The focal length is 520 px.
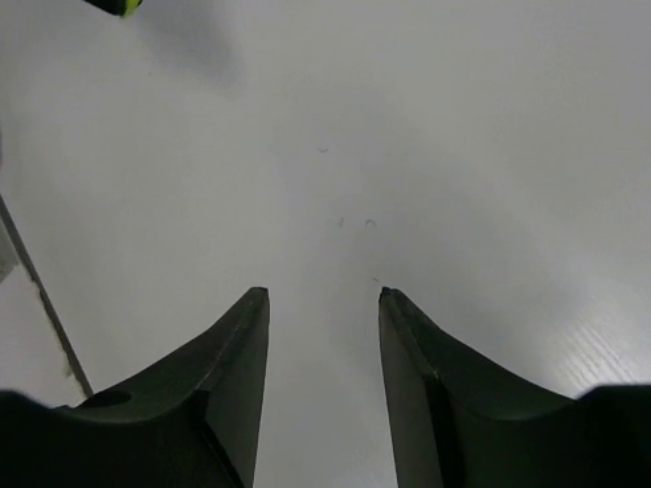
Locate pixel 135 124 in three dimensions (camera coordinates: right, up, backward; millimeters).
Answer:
(-177, 111, -483)

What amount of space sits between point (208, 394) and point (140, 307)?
0.399 m

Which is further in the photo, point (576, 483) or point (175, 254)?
point (175, 254)

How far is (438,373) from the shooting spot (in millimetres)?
87

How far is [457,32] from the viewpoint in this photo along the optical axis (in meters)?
0.378

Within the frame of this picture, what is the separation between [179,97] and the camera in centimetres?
46.8

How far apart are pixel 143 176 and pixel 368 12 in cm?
24.2

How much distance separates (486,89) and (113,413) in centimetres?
35.5

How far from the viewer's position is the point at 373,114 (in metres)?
0.394

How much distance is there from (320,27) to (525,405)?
407 millimetres

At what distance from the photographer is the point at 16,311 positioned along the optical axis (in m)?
0.499

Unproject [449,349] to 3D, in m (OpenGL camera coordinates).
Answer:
(0.023, -0.020, -0.098)

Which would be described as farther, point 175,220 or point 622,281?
point 175,220

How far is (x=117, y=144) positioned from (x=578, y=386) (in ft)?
1.413

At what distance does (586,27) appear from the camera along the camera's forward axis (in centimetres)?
34.4

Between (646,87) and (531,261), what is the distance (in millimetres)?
133

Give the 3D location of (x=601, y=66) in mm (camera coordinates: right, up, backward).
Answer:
(184, 118, -337)

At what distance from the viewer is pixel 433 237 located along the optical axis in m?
0.365

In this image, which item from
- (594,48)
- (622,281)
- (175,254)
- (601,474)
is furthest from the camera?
(175,254)

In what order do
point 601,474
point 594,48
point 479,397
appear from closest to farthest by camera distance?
point 601,474, point 479,397, point 594,48

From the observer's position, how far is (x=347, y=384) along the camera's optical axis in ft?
1.226

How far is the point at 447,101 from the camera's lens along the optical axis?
1.227ft
